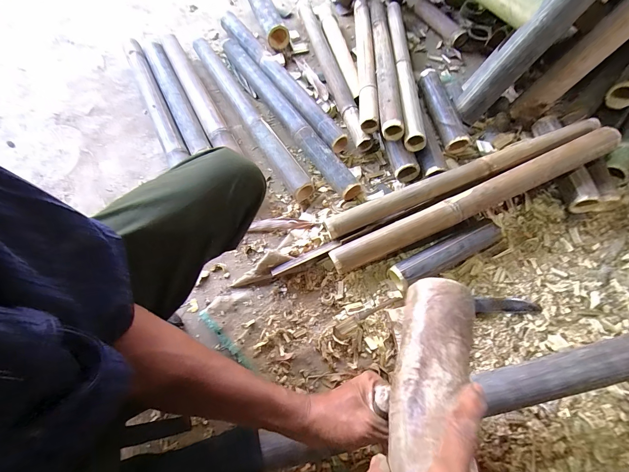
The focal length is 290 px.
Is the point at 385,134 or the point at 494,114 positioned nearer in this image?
the point at 385,134

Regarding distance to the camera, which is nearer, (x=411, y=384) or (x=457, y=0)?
(x=411, y=384)

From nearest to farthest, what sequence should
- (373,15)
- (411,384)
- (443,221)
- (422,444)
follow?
(422,444), (411,384), (443,221), (373,15)

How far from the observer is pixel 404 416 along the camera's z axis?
0.785ft

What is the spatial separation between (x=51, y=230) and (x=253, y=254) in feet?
1.391

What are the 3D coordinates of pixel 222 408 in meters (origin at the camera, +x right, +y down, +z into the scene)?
(-0.098, 0.183, 0.309)

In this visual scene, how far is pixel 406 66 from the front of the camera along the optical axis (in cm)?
76.8

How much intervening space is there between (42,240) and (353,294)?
0.494 m

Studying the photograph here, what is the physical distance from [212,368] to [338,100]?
72.6cm

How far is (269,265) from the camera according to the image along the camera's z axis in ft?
1.998

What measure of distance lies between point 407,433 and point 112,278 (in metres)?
0.296

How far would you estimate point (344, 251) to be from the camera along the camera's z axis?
594mm

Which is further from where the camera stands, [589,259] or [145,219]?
[589,259]

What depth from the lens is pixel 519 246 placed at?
64.4 cm

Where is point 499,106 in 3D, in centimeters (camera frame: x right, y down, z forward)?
(49.2, -34.5, 77.4)

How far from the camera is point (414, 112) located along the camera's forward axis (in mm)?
666

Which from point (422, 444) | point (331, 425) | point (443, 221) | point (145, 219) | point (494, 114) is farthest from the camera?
point (494, 114)

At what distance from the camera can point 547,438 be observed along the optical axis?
19.79 inches

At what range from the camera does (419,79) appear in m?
0.793

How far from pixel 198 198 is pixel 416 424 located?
35.0 centimetres

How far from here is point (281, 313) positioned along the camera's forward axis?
598mm

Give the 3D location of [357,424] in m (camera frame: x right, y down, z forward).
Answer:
(0.044, 0.194, 0.300)

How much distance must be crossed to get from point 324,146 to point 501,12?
1.578ft
